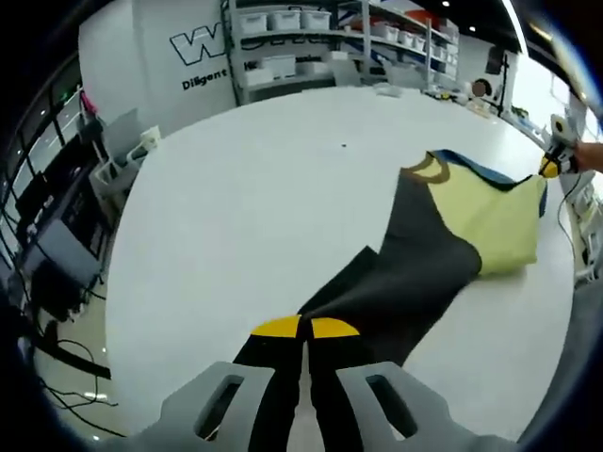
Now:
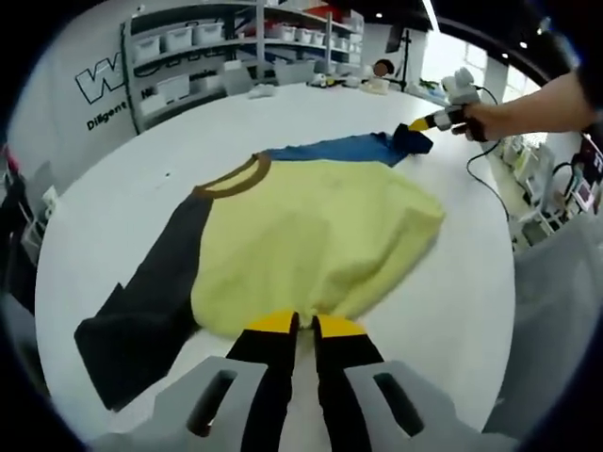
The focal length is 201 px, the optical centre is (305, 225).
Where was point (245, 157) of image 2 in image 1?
[418, 154]
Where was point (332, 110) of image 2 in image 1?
[459, 128]
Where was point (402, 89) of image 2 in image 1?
[499, 114]
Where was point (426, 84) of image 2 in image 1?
[517, 111]
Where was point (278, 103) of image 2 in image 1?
[410, 106]
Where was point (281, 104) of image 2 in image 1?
[414, 109]
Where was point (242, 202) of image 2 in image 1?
[438, 194]
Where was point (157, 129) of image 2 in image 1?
[287, 99]
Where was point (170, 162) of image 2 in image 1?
[335, 134]
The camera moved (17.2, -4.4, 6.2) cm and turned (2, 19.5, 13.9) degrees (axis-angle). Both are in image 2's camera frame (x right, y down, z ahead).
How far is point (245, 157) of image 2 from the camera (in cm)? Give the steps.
Match in image 1: (418, 154)
Lens distortion: too large to triangulate
Estimated depth ≈ 33.8 cm
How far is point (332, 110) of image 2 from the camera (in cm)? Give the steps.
Match in image 1: (459, 128)
Lens distortion: too large to triangulate
Estimated depth ≈ 58.3 cm
